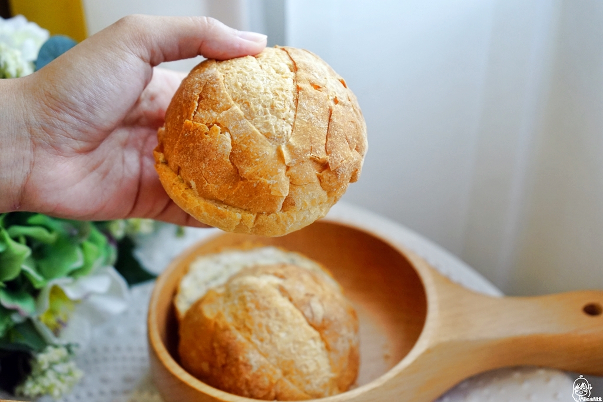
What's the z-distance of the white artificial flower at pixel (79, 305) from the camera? 41.7cm
